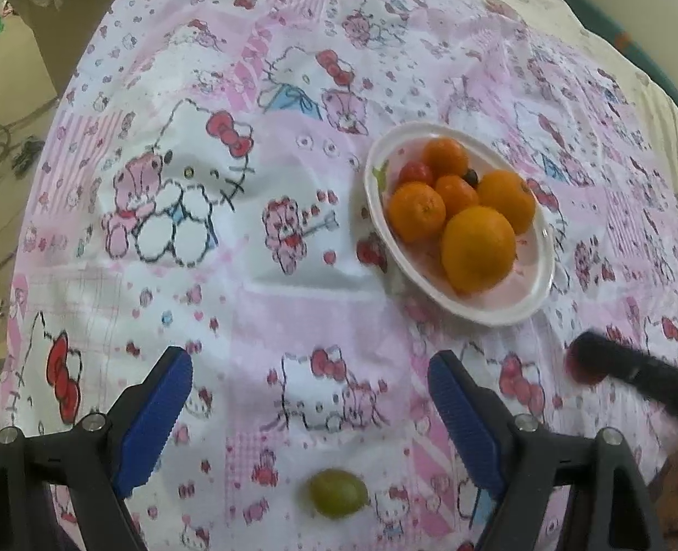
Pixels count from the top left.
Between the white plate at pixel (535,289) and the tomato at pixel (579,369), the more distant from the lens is the white plate.
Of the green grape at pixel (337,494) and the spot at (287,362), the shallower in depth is the green grape at pixel (337,494).
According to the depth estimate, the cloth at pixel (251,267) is 0.207 m from the camera.
